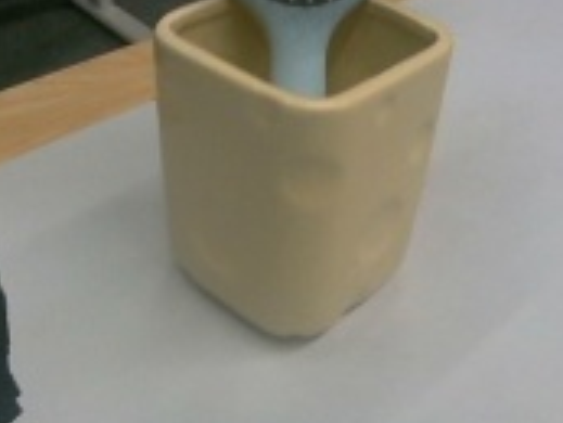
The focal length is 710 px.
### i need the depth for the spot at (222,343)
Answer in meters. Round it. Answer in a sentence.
The estimated depth of the spot at (222,343) from the camera is 0.28 meters.

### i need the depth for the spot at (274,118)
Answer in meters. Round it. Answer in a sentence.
The estimated depth of the spot at (274,118) from the camera is 0.21 meters.

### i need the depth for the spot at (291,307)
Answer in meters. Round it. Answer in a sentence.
The estimated depth of the spot at (291,307) from the camera is 0.26 meters.

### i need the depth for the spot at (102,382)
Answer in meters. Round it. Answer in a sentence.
The estimated depth of the spot at (102,382) from the camera is 0.26 meters.

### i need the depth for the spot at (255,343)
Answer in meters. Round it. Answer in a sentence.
The estimated depth of the spot at (255,343) from the camera is 0.28 meters.

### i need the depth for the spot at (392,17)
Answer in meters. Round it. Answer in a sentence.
The estimated depth of the spot at (392,17) from the camera is 0.26 meters.

